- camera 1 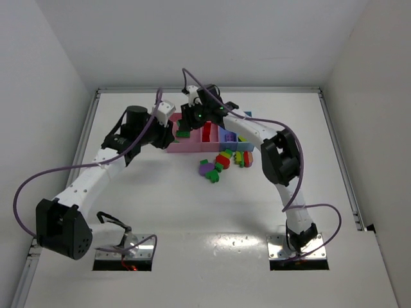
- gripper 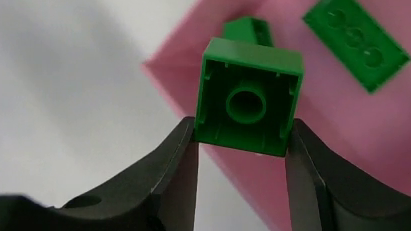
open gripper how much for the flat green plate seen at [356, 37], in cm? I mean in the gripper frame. 3.1 centimeters.
